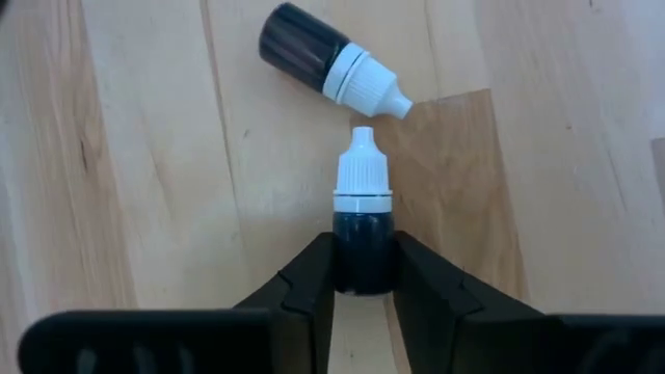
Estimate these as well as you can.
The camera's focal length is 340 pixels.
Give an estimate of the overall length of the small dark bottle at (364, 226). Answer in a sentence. From one end to the other, the small dark bottle at (364, 226) is roughly 4.8cm.
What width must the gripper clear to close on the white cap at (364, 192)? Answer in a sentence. The white cap at (364, 192) is approximately 1.4cm in width.
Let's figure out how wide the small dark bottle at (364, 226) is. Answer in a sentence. From the image, the width of the small dark bottle at (364, 226) is estimated at 1.6cm.
